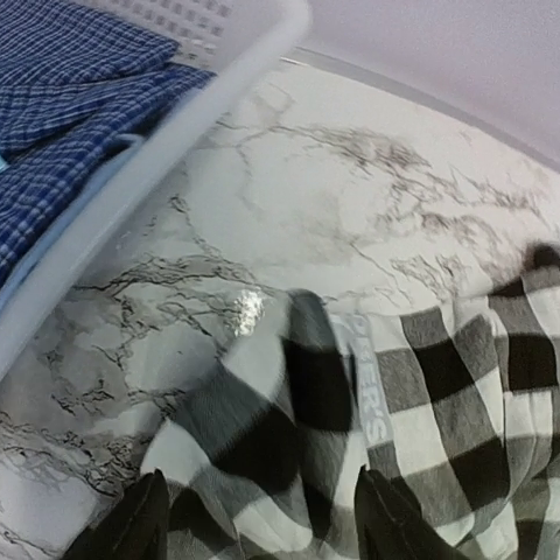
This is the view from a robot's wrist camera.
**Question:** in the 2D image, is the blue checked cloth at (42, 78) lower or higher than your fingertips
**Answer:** The blue checked cloth at (42, 78) is higher in the 2D image.

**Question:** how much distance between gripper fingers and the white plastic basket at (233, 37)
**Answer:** Around 218 mm to the white plastic basket.

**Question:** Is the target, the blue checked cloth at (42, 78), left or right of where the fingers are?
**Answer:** The blue checked cloth? left.

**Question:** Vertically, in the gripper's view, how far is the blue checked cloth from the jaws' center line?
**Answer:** 119 mm up.

